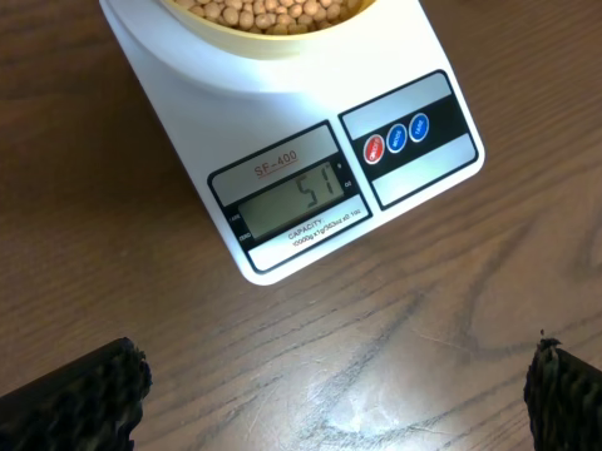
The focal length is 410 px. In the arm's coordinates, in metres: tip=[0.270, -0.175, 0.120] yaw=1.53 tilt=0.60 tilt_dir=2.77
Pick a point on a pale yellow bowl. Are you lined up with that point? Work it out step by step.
Pale yellow bowl: pixel (246, 44)
Going straight down, the gripper lands at: (288, 312)
Offset right in the picture: about -0.025 m
Offset up in the picture: about 0.109 m
Picture right, in the arm's axes = (cos(yaw), sin(yaw)) = (cos(1.53), sin(1.53)) = (0.041, 0.999)
Picture up, in the arm's axes = (-sin(yaw), cos(yaw)) = (-0.999, 0.041)
Move = offset right * picture right + offset up * picture up = -0.025 * (0.041, 0.999) + 0.109 * (-0.999, 0.041) = (-0.110, -0.021) m
New position = tip + move = (0.270, -0.175) + (-0.110, -0.021) = (0.160, -0.196) m
Distance to move = sqrt((-0.110)^2 + (-0.021)^2) = 0.112 m
Lined up (within 0.02 m)? 0.112 >= 0.02, so no
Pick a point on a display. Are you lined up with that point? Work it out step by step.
Display: pixel (310, 189)
Going straight down, the gripper lands at: (288, 312)
Offset right in the picture: about 0.007 m
Offset up in the picture: about 0.063 m
Picture right, in the arm's axes = (cos(yaw), sin(yaw)) = (cos(1.53), sin(1.53)) = (0.041, 0.999)
Picture up, in the arm's axes = (-sin(yaw), cos(yaw)) = (-0.999, 0.041)
Move = offset right * picture right + offset up * picture up = 0.007 * (0.041, 0.999) + 0.063 * (-0.999, 0.041) = (-0.063, 0.010) m
New position = tip + move = (0.270, -0.175) + (-0.063, 0.010) = (0.207, -0.165) m
Distance to move = sqrt((-0.063)^2 + 0.010^2) = 0.064 m
Lined up (within 0.02 m)? 0.064 >= 0.02, so no
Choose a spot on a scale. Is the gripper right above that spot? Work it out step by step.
Scale: pixel (324, 138)
Going straight down, the gripper lands at: (288, 312)
Offset right in the picture: about 0.013 m
Offset up in the picture: about 0.090 m
Picture right, in the arm's axes = (cos(yaw), sin(yaw)) = (cos(1.53), sin(1.53)) = (0.041, 0.999)
Picture up, in the arm's axes = (-sin(yaw), cos(yaw)) = (-0.999, 0.041)
Move = offset right * picture right + offset up * picture up = 0.013 * (0.041, 0.999) + 0.090 * (-0.999, 0.041) = (-0.089, 0.017) m
New position = tip + move = (0.270, -0.175) + (-0.089, 0.017) = (0.181, -0.158) m
Distance to move = sqrt((-0.089)^2 + 0.017^2) = 0.091 m
Lined up (within 0.02 m)? 0.091 >= 0.02, so no
